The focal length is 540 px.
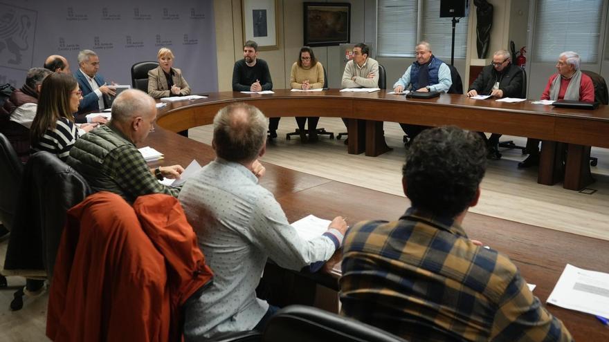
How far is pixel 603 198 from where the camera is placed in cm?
434

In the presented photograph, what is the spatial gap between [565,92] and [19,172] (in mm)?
4538

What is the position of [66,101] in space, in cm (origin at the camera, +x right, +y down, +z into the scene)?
(-122, -35, 277)

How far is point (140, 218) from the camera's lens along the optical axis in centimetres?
143

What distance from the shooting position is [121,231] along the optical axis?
1.38 meters

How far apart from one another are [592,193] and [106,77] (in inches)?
221

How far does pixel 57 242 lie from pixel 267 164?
1281 mm

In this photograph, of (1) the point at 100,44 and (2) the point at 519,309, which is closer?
(2) the point at 519,309

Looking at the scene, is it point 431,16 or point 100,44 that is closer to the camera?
point 100,44

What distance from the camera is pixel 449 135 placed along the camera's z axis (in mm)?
1203

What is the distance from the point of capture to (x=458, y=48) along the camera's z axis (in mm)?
8719

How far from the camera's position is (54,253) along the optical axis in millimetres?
1903

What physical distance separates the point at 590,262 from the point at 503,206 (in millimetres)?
2628

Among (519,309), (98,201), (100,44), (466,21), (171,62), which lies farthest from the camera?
(466,21)

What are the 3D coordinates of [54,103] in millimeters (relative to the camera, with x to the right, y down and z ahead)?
(-1267, -344, 2738)

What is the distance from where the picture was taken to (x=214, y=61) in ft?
26.4

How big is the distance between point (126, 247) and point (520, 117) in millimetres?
3962

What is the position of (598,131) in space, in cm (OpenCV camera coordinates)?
(225, -30, 413)

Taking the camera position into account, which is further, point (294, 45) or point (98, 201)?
point (294, 45)

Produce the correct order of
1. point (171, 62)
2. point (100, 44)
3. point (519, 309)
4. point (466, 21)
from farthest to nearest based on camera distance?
point (466, 21), point (100, 44), point (171, 62), point (519, 309)

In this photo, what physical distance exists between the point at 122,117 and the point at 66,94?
0.72 meters

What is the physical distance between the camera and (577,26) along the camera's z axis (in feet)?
25.5

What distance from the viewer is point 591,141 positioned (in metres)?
4.19
